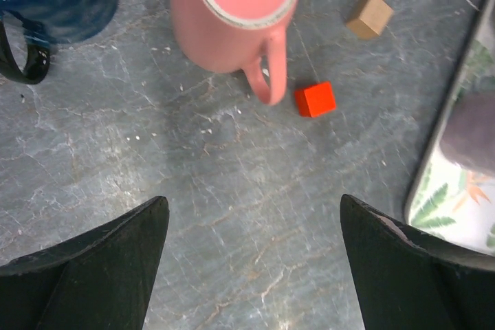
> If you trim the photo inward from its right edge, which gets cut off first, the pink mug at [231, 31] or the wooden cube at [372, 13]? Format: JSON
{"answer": "the wooden cube"}
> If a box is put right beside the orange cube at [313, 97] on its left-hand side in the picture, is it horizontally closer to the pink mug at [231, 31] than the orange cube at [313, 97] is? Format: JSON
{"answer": "yes"}
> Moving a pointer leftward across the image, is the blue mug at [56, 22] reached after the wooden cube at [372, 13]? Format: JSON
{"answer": "yes"}
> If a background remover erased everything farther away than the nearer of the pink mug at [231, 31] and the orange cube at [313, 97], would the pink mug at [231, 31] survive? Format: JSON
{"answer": "yes"}
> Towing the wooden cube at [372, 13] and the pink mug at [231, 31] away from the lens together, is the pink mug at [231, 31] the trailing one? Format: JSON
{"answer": "yes"}
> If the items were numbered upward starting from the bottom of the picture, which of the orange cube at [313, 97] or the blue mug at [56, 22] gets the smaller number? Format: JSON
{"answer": "the orange cube"}
